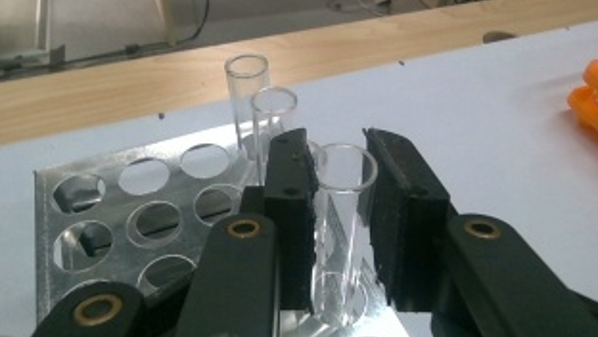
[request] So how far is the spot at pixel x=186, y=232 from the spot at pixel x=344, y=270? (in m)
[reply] 0.065 m.
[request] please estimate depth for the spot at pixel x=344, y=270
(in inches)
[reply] 4.0 in.
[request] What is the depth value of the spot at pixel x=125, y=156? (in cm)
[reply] 16.3 cm.
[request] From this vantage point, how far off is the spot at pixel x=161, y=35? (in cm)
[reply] 157.8 cm.
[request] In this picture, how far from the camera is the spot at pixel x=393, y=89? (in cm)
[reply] 32.6 cm.
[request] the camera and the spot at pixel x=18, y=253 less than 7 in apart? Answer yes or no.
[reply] No.
